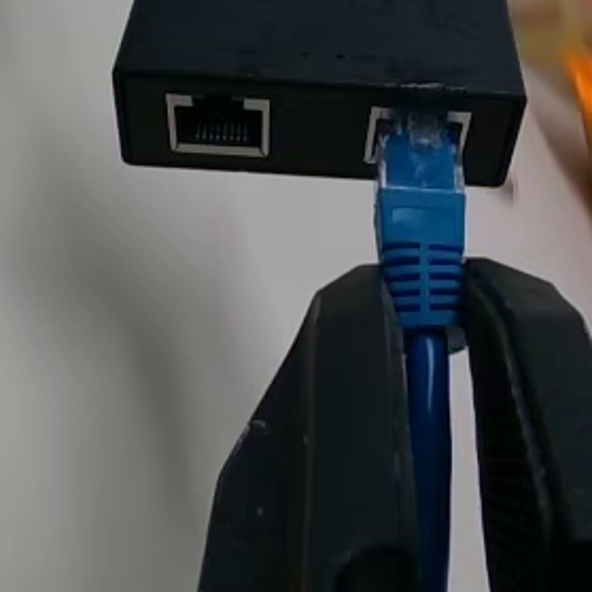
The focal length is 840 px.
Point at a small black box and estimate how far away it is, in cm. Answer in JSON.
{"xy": [287, 28], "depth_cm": 11.5}
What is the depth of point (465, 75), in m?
0.11
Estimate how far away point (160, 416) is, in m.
0.18
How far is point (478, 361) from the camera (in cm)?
8.5
